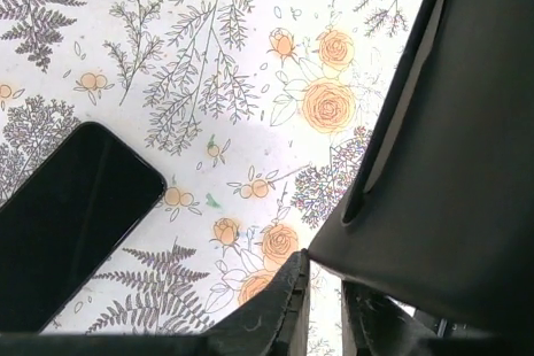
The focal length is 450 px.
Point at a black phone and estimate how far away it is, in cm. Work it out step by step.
Pixel: (59, 227)
Opposite edges: (13, 196), (93, 271)
Size in the image = sqrt((93 - 13)**2 + (271 - 196)**2) = 110 px
True size ~ 7.0 cm
Depth = focal length * true size / size in the image = 450 * 7.0 / 110 = 28.6 cm
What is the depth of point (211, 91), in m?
0.312
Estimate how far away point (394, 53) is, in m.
0.332
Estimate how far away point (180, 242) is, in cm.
31.5
